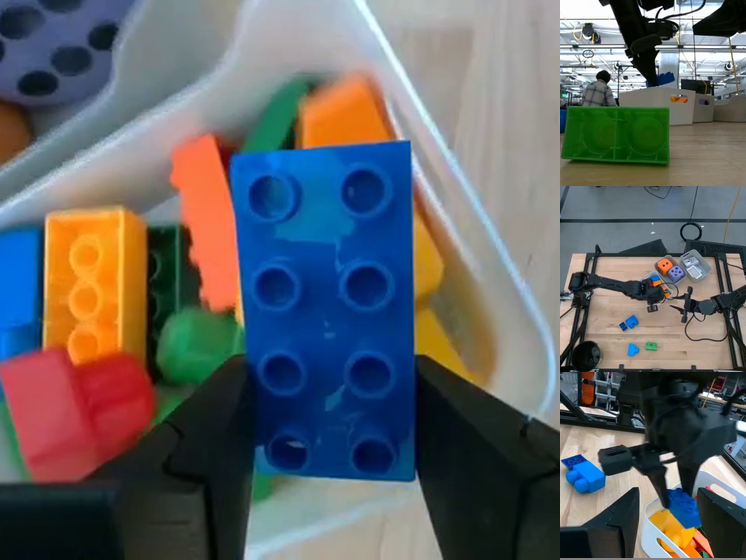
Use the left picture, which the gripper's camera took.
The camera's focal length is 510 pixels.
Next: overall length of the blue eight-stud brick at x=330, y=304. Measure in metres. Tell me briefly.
The object referred to as the blue eight-stud brick at x=330, y=304 is roughly 0.061 m long.
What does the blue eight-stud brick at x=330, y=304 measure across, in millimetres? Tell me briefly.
The real width of the blue eight-stud brick at x=330, y=304 is roughly 31 mm.
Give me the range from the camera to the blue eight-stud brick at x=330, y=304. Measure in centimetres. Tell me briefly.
The camera is separated from the blue eight-stud brick at x=330, y=304 by 9.3 cm.
